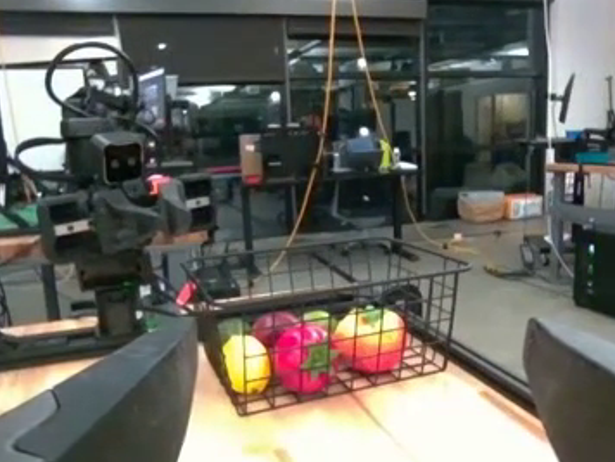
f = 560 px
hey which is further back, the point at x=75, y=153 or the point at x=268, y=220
the point at x=268, y=220
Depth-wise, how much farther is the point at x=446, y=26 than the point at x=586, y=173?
1.41 m
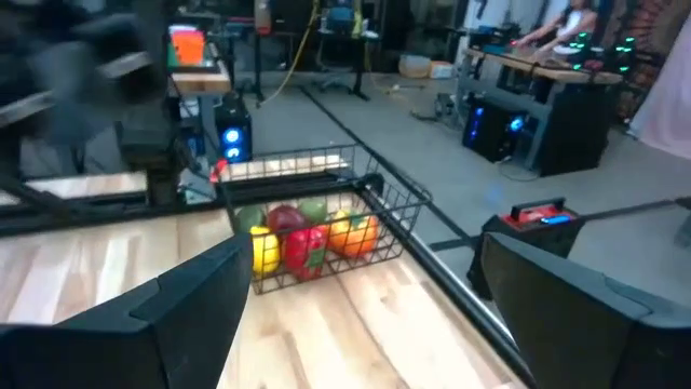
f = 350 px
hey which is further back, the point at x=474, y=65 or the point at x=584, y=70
the point at x=474, y=65
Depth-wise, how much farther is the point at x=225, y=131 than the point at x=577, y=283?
2.00 m
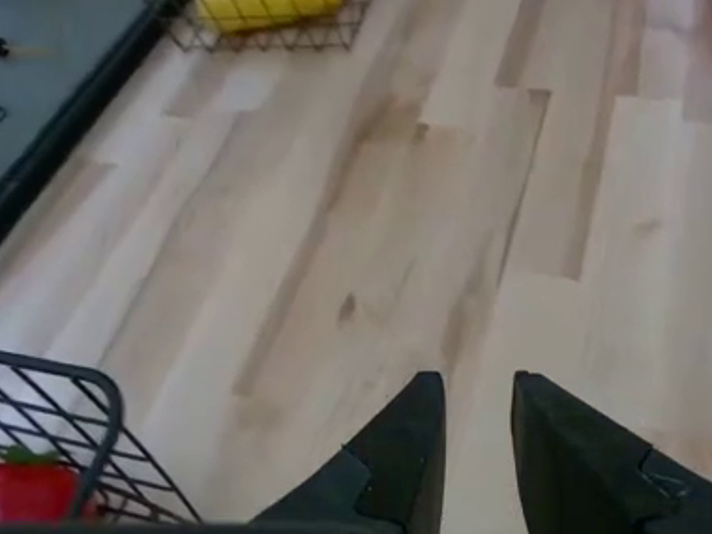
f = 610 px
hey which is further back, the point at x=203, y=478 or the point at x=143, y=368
the point at x=143, y=368
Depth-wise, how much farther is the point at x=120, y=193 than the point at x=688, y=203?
0.13 m
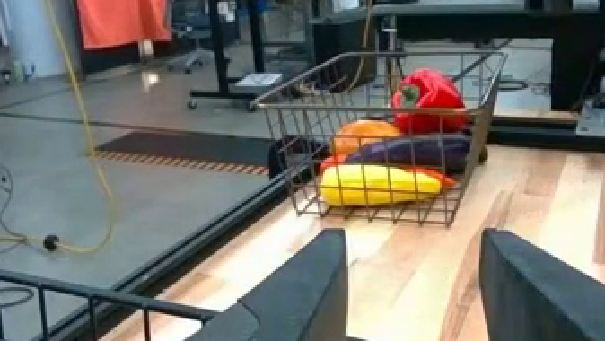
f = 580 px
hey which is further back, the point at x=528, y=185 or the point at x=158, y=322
the point at x=528, y=185
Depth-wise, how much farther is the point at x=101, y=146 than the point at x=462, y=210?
3.41 m
